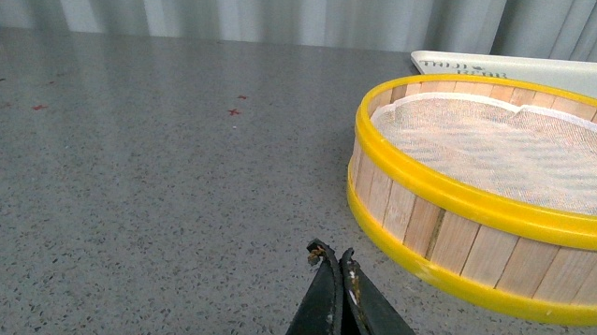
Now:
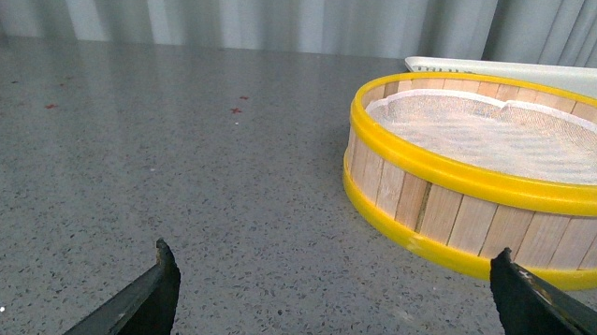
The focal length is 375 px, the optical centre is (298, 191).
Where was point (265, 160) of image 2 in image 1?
[264, 170]
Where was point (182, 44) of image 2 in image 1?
[179, 36]
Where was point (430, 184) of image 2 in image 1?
[444, 211]
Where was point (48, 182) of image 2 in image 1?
[32, 195]
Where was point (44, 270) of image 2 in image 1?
[22, 303]
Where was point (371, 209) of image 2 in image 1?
[377, 230]
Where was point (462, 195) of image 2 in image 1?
[479, 225]
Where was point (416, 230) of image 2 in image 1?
[427, 257]
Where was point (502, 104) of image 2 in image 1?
[516, 109]
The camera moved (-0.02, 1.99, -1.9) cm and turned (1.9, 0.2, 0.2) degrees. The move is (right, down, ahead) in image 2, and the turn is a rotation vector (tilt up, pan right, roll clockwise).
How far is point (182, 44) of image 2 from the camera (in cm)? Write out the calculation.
Same point in image 1: (179, 36)
Lens distortion: small
Without the rotation = (179, 36) rotated by (-1.9, -0.2, -0.2) degrees = (179, 51)
Parallax in y = 51 - 44 = 7 px, too small to triangulate
Estimated depth ≈ 74.1 cm
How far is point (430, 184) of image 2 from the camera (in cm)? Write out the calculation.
Same point in image 1: (444, 211)
Lens distortion: small
Without the rotation = (444, 211) rotated by (-1.9, -0.2, -0.2) degrees = (443, 223)
Parallax in y = 223 - 184 = 39 px
Pixels from centre = 223 - 191 = 32 px
Depth = (focal length · move down - pixels from centre · move ahead) / parallax = (375 · 1.99 - 32 · (-1.9)) / 39 = (746.25 - (-60.8)) / 39 = 807.05 / 39 = 20.7 cm
